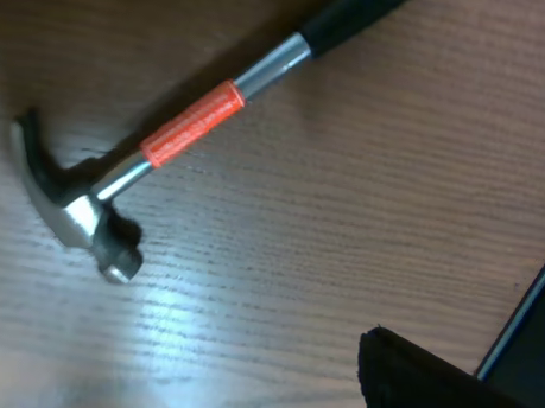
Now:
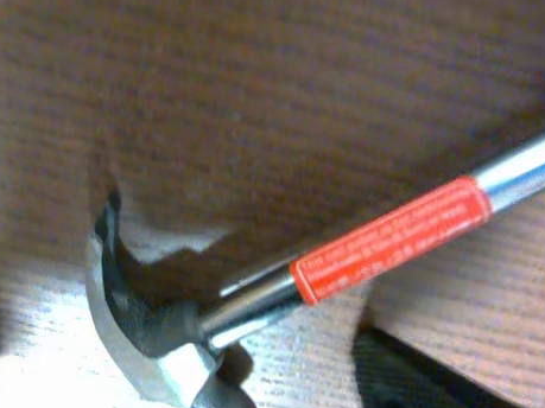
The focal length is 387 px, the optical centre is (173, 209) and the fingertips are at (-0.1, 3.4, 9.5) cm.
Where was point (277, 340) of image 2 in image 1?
[154, 210]
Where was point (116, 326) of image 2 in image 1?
[38, 189]
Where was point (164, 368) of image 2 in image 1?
[70, 214]
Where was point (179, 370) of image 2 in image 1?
[80, 215]
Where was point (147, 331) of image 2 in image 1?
[60, 196]
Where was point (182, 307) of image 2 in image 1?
[80, 179]
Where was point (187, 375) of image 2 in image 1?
[84, 218]
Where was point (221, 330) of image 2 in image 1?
[103, 188]
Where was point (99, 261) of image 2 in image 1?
[21, 140]
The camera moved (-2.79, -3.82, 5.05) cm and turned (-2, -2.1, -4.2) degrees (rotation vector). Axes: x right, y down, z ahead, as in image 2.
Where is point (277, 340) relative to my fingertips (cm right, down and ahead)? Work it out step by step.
Match in image 1: (154, 210)
Lens distortion: small
Corrected for the turn = (154, 210) rotated by (2, 2.1, 4.2) degrees = (169, 196)
Disparity in y = 196 - 340 = -144 px
Pixels from centre = 196 - 209 = -13 px
Depth = (focal length * move down - pixels from centre * move ahead) / disparity = (387 * (-3.82) - (-13) * 5.05) / (-144) = (-1478.34 - (-65.65)) / (-144) = -1412.69 / (-144) = 9.8 cm
Right of the camera = (x - centre x) * depth / focal length = (277 - 173) * 9.8 / 387 = 2.6 cm
Down from the camera = (y - centre y) * depth / focal length = (340 - 209) * 9.8 / 387 = 3.3 cm
From the fingertips = (right, down, depth) - fingertips = (2.6, 3.3, 9.8) - (-0.1, 3.4, 9.5) = (2.7, -0.1, 0.3) cm
Between the fingers? maybe
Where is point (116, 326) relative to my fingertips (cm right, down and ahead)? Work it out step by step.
Match in image 1: (38, 189)
Lens distortion: small
Corrected for the turn = (38, 189) rotated by (2, 2.1, 4.2) degrees = (56, 167)
Disparity in y = 167 - 326 = -159 px
Pixels from centre = 167 - 209 = -42 px
Depth = (focal length * move down - pixels from centre * move ahead) / disparity = (387 * (-3.82) - (-42) * 5.05) / (-159) = (-1478.34 - (-212.1)) / (-159) = -1266.24 / (-159) = 8.0 cm
Right of the camera = (x - centre x) * depth / focal length = (116 - 173) * 8.0 / 387 = -1.2 cm
Down from the camera = (y - centre y) * depth / focal length = (326 - 209) * 8.0 / 387 = 2.4 cm
From the fingertips = (right, down, depth) - fingertips = (-1.2, 2.4, 8.0) - (-0.1, 3.4, 9.5) = (-1.1, -1.0, -1.5) cm
Between the fingers? maybe
